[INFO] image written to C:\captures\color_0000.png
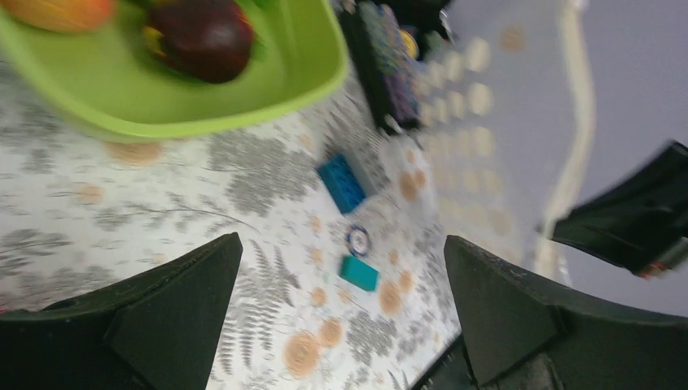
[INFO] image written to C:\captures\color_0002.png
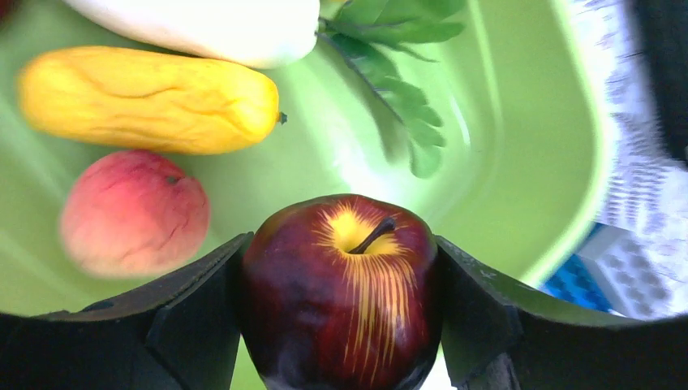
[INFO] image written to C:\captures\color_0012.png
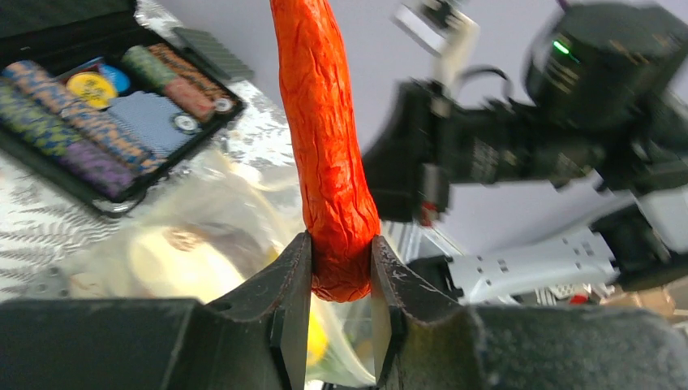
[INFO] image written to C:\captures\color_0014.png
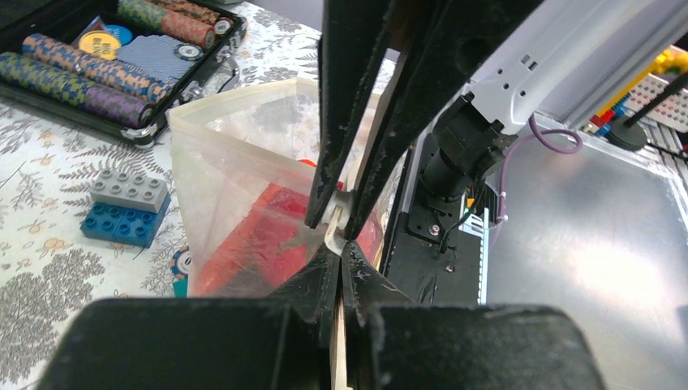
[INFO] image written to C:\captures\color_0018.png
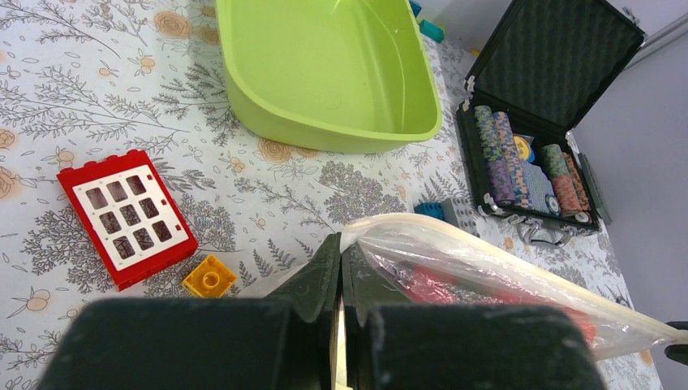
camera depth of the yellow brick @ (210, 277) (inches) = 12
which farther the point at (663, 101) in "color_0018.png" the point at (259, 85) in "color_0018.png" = point at (663, 101) in "color_0018.png"
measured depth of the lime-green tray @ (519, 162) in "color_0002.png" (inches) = 8
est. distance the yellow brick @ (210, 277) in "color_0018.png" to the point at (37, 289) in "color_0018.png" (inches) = 5
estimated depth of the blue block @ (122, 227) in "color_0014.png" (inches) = 14
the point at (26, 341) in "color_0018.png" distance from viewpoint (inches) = 9
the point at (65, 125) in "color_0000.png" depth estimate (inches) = 10
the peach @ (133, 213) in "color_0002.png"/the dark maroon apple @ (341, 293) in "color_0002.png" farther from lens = peach
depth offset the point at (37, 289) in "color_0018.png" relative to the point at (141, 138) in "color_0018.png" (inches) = -3
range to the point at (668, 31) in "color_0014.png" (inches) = 21
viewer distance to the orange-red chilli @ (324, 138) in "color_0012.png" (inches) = 5
